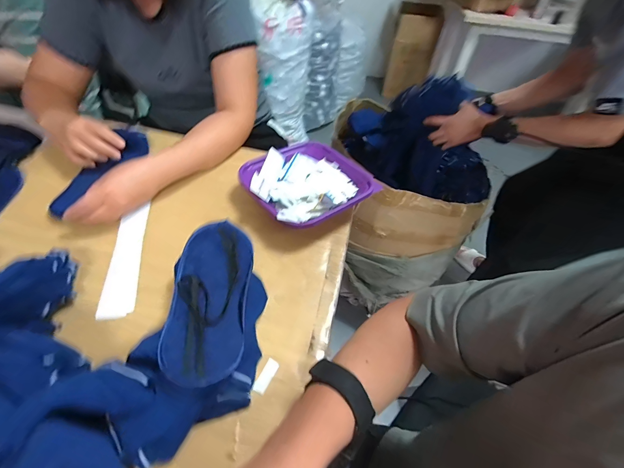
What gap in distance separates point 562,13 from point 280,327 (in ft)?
7.18

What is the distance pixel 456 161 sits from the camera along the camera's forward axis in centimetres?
110.4

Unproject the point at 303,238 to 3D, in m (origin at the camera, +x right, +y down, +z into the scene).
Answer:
(-0.013, 0.007, 0.455)

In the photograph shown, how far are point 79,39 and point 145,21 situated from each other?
15.2 centimetres

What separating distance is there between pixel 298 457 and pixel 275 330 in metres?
0.15

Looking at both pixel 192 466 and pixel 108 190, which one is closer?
pixel 192 466

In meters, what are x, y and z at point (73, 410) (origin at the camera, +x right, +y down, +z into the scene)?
(-0.203, 0.150, 0.250)

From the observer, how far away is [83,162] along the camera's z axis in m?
0.49

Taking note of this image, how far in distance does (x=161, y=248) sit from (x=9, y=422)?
0.756ft

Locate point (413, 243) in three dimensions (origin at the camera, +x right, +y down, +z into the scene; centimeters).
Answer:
(33.5, 3.2, 97.5)

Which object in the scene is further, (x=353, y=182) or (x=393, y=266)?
(x=393, y=266)

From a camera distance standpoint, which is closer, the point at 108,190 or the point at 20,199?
the point at 108,190

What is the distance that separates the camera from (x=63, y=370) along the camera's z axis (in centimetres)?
26.0

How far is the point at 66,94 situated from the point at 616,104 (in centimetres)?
106.7

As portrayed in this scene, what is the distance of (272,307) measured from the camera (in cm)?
37.9

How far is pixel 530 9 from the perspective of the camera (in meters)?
1.66

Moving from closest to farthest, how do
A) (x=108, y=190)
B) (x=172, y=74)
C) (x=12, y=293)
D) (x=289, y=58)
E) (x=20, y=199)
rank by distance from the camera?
(x=12, y=293)
(x=108, y=190)
(x=20, y=199)
(x=172, y=74)
(x=289, y=58)

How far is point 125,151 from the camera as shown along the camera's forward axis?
523mm

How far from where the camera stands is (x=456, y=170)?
1.08 meters

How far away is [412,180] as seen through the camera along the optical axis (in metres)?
1.12

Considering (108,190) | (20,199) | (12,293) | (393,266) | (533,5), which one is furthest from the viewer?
(533,5)

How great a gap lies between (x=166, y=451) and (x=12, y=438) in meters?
0.11

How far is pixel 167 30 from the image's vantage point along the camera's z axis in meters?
0.57
